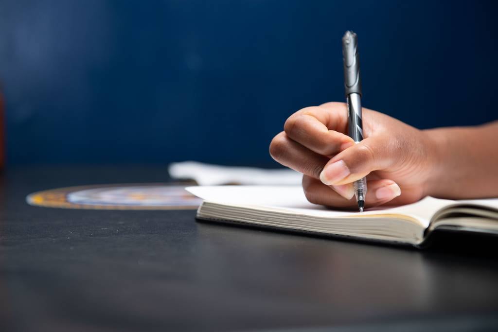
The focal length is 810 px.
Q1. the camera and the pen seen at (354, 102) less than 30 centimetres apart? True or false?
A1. False

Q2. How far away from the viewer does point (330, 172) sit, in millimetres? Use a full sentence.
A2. Relative to the camera, point (330, 172) sits at a depth of 539 millimetres.

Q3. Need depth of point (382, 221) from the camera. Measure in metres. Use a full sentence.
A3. Seen from the camera, point (382, 221) lies at a depth of 0.506 metres.

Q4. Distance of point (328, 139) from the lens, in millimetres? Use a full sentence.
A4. Point (328, 139) sits 560 millimetres from the camera.

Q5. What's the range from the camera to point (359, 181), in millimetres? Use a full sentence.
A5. From the lens, point (359, 181) is about 561 millimetres away.

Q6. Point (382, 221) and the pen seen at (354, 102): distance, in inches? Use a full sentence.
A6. The direct distance between point (382, 221) and the pen seen at (354, 102) works out to 4.8 inches.

